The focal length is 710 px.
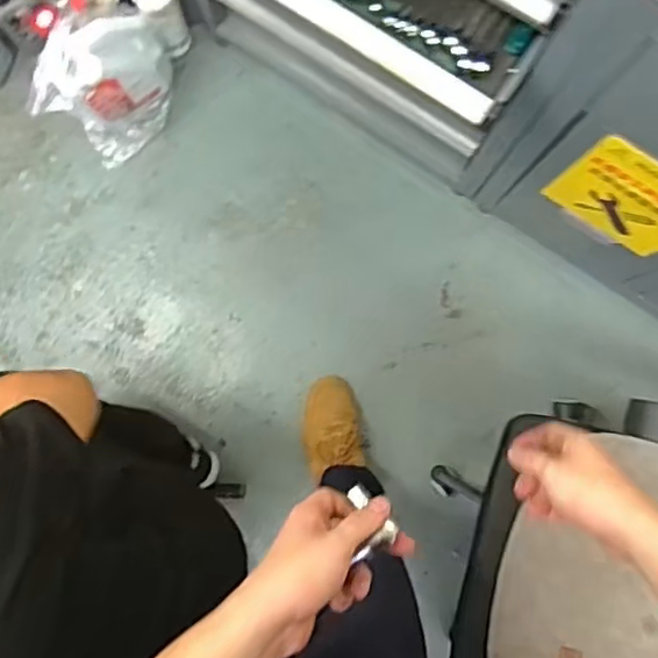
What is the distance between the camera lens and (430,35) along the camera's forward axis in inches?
36.24

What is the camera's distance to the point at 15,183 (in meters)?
1.53

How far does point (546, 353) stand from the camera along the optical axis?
5.184 feet

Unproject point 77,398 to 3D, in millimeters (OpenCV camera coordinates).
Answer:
(-299, 80, 838)

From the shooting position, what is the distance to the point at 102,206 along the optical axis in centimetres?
154.0

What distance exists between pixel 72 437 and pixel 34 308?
816mm

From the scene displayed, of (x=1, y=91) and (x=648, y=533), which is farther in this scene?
(x=1, y=91)

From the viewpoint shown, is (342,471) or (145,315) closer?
(342,471)

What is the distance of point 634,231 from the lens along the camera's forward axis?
1.12 metres

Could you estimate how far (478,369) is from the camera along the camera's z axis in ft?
5.13

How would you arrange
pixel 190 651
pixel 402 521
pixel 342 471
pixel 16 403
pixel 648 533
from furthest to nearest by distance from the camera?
pixel 402 521
pixel 342 471
pixel 16 403
pixel 648 533
pixel 190 651

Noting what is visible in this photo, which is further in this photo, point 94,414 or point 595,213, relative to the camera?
point 595,213

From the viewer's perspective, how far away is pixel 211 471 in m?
1.41

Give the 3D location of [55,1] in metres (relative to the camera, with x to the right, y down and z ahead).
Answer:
(-0.549, -0.655, 1.361)

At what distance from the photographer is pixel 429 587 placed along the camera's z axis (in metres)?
1.51

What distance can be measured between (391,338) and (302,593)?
1.03 metres

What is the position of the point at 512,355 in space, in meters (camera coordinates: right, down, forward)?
(0.395, 0.053, 1.577)

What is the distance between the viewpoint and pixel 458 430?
155.4 cm

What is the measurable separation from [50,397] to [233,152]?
0.90m

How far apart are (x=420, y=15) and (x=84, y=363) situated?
995mm

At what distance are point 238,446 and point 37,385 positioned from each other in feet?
2.30

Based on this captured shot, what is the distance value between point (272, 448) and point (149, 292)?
424 millimetres

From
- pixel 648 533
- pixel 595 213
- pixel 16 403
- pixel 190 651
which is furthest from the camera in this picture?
pixel 595 213
